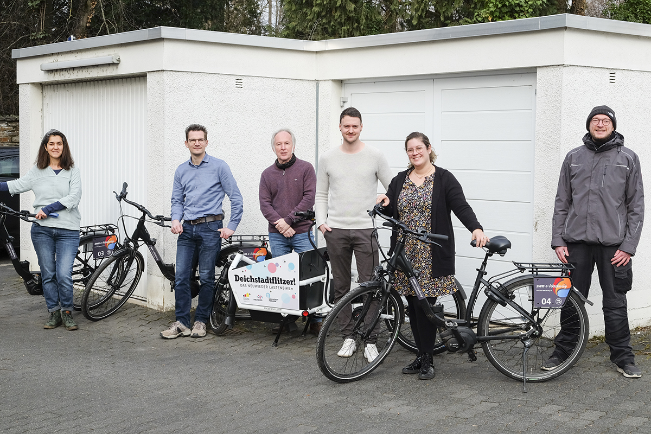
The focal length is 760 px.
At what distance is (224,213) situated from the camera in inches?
304

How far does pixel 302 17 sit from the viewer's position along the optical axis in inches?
862

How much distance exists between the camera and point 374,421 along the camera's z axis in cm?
493

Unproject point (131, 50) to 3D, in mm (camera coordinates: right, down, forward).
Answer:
(-2095, -1797, 8188)

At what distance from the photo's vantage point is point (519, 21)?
6.81 metres

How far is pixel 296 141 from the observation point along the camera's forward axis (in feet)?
27.8

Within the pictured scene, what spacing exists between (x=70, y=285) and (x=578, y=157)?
16.2ft

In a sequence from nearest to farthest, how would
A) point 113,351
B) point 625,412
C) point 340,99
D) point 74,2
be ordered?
1. point 625,412
2. point 113,351
3. point 340,99
4. point 74,2

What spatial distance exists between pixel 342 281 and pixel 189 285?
1567 mm

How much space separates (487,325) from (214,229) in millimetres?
2749

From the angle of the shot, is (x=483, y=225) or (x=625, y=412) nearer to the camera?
(x=625, y=412)

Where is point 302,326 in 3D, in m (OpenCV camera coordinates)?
(-0.22, 1.09, 7.55)

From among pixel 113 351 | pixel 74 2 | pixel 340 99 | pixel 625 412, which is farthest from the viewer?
pixel 74 2

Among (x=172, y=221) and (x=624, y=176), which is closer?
(x=624, y=176)

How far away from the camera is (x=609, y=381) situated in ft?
18.6

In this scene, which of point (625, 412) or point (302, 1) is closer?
point (625, 412)

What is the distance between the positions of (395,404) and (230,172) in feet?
9.71

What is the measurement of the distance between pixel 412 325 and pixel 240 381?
4.60 ft

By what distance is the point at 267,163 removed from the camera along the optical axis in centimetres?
846

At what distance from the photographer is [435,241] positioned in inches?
224

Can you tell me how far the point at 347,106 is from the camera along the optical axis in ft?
27.9

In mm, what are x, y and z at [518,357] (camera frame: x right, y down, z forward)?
(1463, 1068, 5766)

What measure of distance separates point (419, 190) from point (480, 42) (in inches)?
84.3
